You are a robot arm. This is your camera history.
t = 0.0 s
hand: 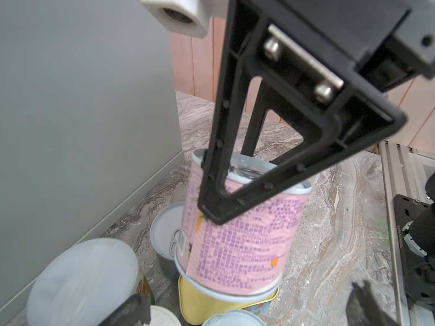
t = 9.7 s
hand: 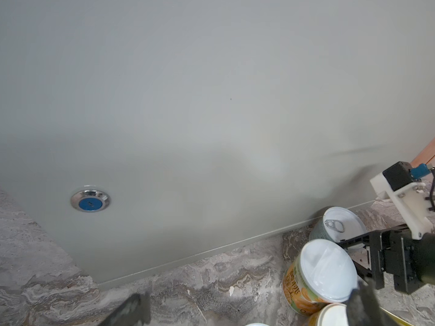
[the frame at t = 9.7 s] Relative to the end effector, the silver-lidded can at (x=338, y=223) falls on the right.
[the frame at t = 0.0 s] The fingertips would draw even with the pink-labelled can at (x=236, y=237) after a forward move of 21 mm.
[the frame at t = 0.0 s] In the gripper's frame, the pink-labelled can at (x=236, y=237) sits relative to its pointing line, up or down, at 19 mm up.
